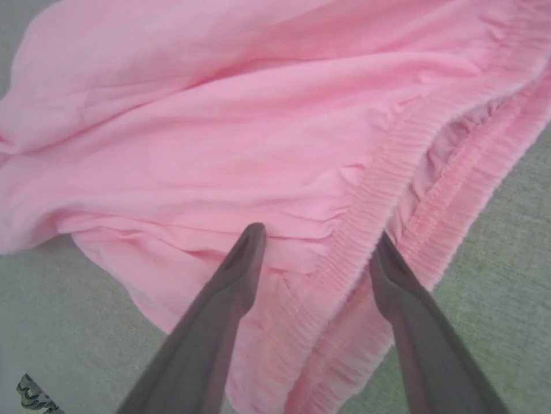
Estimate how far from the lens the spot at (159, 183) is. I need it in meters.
It's about 0.15m away.

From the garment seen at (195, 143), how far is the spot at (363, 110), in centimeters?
Around 8cm, point to point.

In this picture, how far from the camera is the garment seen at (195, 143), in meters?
Somewhere near 0.14m.

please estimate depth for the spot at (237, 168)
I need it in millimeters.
It's 133mm away.

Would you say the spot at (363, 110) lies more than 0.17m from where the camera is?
nope

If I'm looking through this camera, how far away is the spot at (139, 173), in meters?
That's 0.16m.

